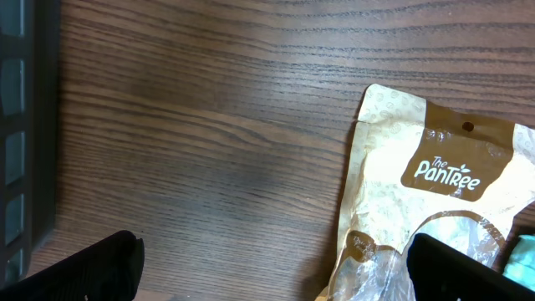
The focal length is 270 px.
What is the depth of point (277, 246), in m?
0.222
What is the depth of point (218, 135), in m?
0.193
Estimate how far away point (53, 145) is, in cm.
18.8
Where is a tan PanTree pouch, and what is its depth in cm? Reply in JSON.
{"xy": [440, 180], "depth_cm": 19.6}
